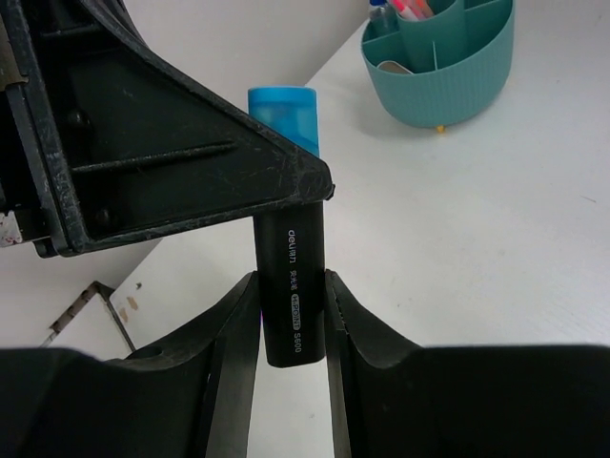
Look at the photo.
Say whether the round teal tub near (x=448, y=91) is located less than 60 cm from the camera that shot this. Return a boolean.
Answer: True
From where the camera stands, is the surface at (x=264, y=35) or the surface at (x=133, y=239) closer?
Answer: The surface at (x=133, y=239)
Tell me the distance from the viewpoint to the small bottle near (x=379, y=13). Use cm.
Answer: 39.4 cm
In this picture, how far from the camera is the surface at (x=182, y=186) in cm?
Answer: 12.1 cm
